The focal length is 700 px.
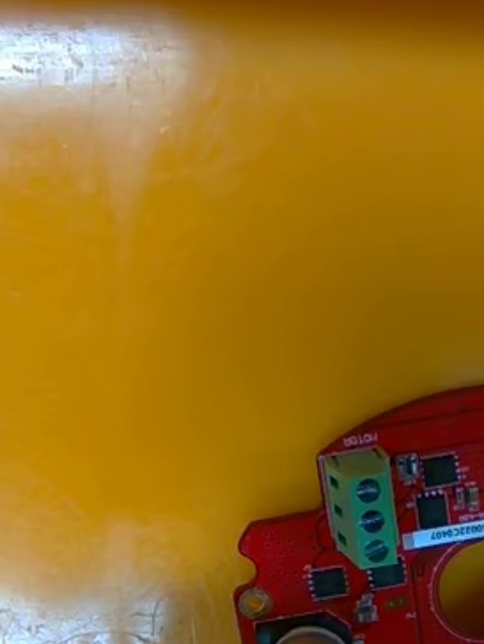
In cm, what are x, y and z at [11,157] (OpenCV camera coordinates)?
(-3.6, -2.6, 11.0)

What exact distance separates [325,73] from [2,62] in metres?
0.049

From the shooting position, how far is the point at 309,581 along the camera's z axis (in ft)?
0.407

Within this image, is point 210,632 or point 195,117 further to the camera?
point 210,632

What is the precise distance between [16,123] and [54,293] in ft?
0.088

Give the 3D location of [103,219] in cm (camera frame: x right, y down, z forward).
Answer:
(-2.2, -1.6, 11.3)

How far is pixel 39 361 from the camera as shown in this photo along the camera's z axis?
0.118 meters

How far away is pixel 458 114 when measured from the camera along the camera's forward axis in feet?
0.365

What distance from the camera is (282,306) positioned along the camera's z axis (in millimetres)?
117

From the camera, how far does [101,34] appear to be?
0.107m

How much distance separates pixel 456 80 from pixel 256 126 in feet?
0.104

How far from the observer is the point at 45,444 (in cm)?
12.1

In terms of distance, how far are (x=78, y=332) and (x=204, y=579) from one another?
0.172 feet

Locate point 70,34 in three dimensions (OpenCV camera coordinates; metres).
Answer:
(-0.026, -0.043, 0.106)

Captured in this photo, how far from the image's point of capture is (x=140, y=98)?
10.9cm

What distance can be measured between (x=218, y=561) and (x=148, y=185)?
0.069 metres

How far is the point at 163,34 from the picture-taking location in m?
0.107

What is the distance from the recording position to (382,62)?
10.9cm

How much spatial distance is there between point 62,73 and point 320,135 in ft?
0.133
